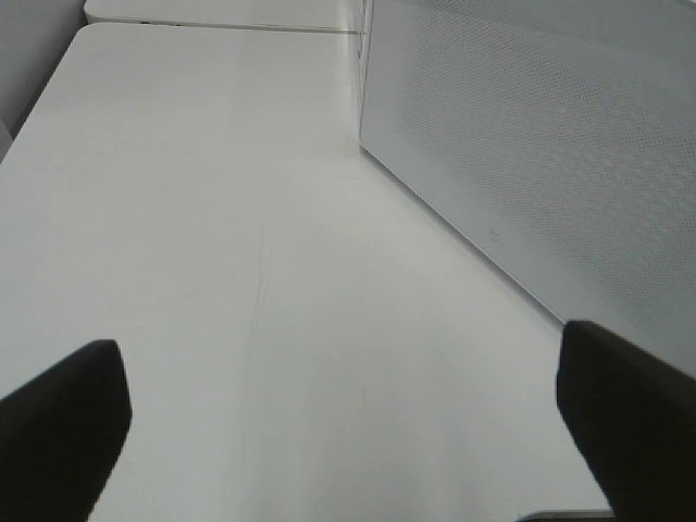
camera depth of the spot at (315,249): 45.8 cm
measured distance the spot at (296,497) to the spot at (433,208): 26.8 cm
Distance (the spot at (315,249), the spot at (414,368)): 13.2 cm
the spot at (414,368) z distance from camera: 39.1 cm
